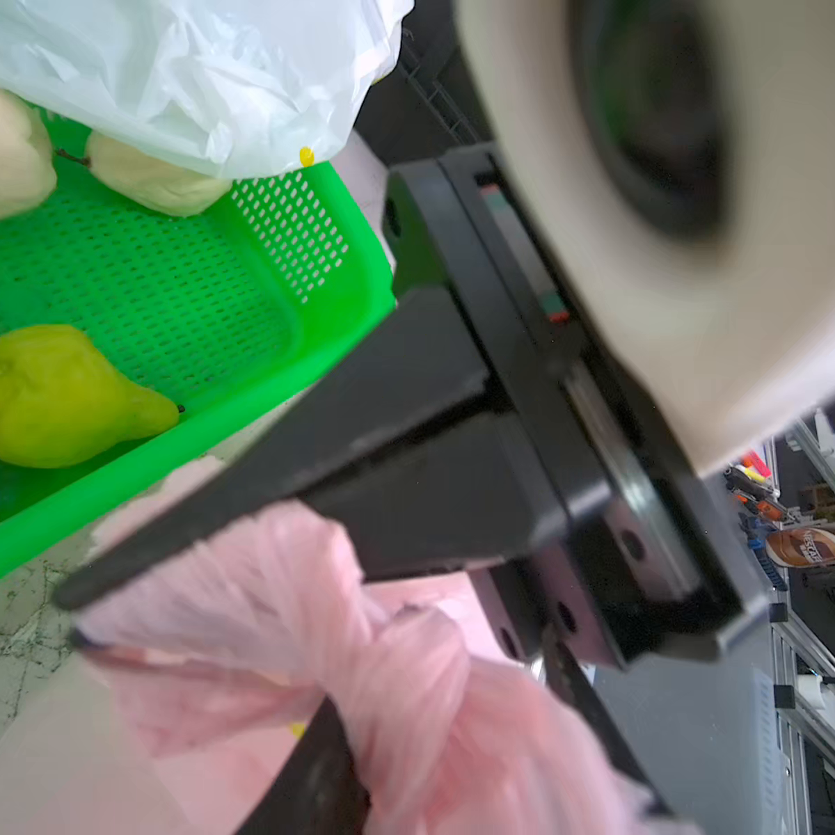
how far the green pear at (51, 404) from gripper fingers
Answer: ~24.0 centimetres
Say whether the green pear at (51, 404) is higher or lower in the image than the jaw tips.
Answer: Higher
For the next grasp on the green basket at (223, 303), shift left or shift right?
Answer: Left
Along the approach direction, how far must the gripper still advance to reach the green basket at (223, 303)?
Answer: ~29.2 centimetres
